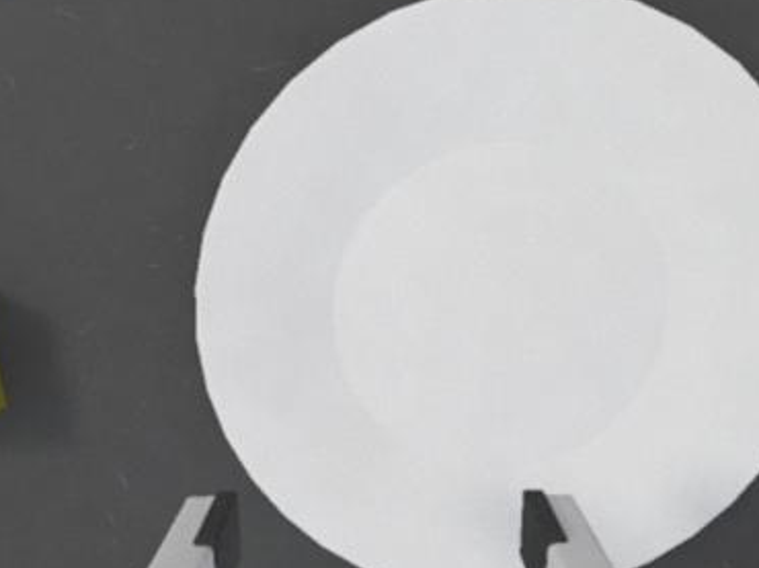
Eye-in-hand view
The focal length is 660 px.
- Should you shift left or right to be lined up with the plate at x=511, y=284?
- right
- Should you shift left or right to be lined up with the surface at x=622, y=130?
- right
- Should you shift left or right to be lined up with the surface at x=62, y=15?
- left
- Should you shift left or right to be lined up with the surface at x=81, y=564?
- left
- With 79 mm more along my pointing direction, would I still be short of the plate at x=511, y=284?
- yes
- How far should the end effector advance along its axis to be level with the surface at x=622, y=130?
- about 9.3 cm
